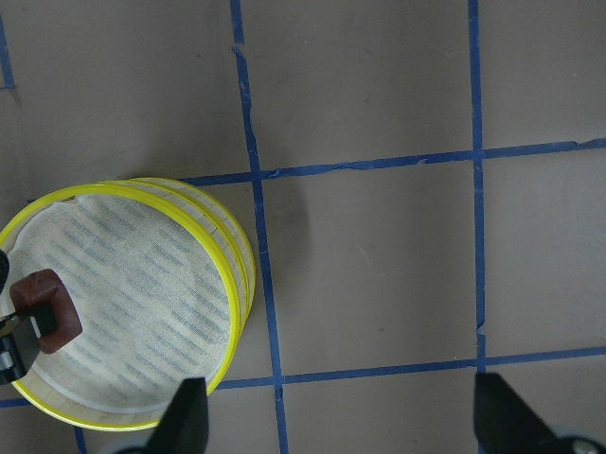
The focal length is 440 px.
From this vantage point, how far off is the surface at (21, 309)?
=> 0.348 meters from the camera.
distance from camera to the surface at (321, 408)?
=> Around 0.517 meters.
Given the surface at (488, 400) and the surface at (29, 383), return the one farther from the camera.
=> It's the surface at (29, 383).
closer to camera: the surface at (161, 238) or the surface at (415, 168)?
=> It's the surface at (161, 238).
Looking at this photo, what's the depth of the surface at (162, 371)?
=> Roughly 0.415 meters from the viewpoint.
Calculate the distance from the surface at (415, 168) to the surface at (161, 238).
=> They're about 0.264 meters apart.
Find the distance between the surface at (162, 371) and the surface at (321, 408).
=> About 0.200 meters apart.
